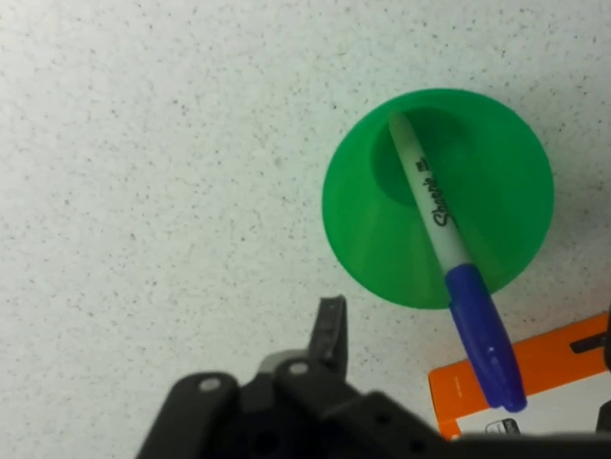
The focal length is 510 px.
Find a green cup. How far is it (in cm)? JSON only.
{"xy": [483, 151], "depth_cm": 21.8}
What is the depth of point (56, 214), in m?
0.26
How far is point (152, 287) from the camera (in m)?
0.28
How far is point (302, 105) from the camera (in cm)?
23.7
